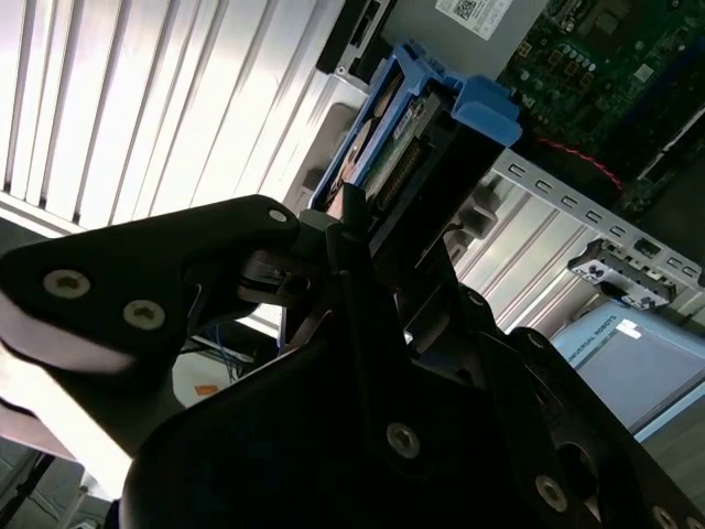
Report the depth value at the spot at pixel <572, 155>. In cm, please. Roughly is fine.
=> It's 29 centimetres away.
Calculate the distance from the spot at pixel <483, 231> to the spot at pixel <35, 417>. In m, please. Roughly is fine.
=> 0.42 metres or so.
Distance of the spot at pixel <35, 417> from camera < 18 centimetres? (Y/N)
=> Y.
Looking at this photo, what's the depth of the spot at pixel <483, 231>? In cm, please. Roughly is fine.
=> Depth: 44 centimetres.
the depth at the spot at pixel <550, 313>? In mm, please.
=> Depth: 545 millimetres.
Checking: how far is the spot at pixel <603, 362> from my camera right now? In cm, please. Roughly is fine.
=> Roughly 55 centimetres.
